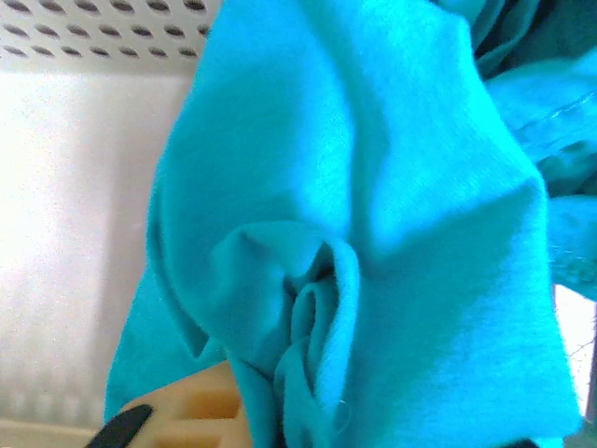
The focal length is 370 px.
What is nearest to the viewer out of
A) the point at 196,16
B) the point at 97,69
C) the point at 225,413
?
the point at 225,413

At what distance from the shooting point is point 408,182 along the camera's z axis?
6.8cm

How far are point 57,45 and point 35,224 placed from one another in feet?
0.30

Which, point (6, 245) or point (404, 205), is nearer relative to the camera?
point (404, 205)

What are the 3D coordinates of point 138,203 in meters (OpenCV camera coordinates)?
(-0.085, -0.011, 0.190)

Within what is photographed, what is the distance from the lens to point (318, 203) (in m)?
0.07

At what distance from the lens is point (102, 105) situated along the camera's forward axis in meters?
0.19

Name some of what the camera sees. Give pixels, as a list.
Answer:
- t-shirt (373, 187)

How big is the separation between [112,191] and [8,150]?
0.07m

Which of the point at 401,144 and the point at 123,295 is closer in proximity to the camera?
the point at 401,144

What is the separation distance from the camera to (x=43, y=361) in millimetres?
188

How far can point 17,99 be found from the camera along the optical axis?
197mm

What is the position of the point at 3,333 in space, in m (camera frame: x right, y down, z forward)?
(-0.159, 0.058, 0.192)

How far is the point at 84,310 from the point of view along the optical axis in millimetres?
188

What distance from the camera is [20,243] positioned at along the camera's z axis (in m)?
0.19

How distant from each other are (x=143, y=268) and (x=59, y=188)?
0.213ft

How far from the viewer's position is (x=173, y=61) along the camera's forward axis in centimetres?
17.4
